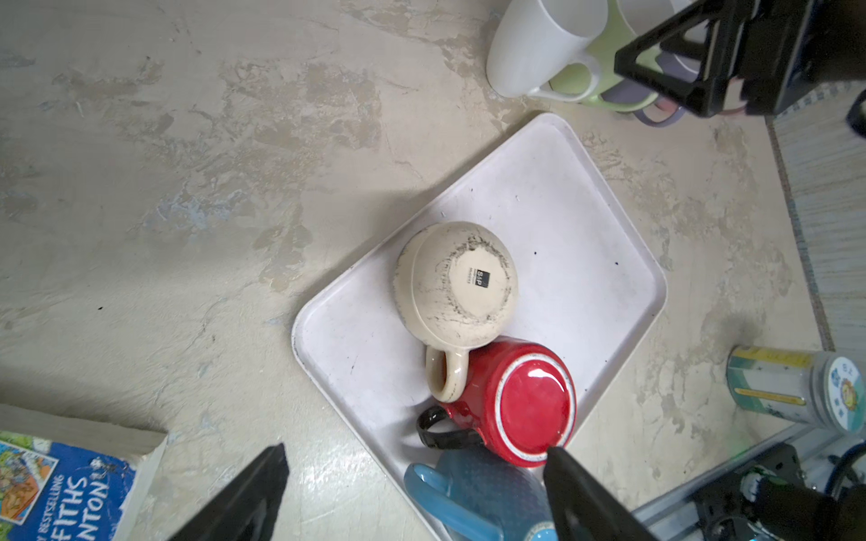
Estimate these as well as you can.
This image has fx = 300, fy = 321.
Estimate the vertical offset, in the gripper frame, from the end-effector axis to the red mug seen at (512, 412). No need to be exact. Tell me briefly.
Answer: Shift 10 cm down.
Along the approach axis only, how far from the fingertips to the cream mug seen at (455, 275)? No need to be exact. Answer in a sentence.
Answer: Ignoring sideways offset, the cream mug seen at (455, 275) is ahead of the fingertips along the tool axis by 12 cm.
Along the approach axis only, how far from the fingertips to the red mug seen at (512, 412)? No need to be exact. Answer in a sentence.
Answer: Ignoring sideways offset, the red mug seen at (512, 412) is ahead of the fingertips along the tool axis by 9 cm.
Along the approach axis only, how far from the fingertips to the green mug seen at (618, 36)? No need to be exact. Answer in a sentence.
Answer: Ignoring sideways offset, the green mug seen at (618, 36) is ahead of the fingertips along the tool axis by 29 cm.
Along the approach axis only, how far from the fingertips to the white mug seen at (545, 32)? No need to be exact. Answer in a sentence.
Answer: Ignoring sideways offset, the white mug seen at (545, 32) is ahead of the fingertips along the tool axis by 26 cm.
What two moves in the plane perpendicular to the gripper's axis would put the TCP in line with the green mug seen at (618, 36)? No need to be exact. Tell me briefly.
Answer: It's 20 cm right and 14 cm up.
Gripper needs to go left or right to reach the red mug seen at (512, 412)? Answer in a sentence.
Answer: In the photo, the red mug seen at (512, 412) is found to the right of the gripper.
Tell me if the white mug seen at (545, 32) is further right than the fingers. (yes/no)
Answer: yes
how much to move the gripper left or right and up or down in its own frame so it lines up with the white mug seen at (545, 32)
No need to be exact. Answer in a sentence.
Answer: It's 12 cm right and 14 cm up in the gripper's frame.
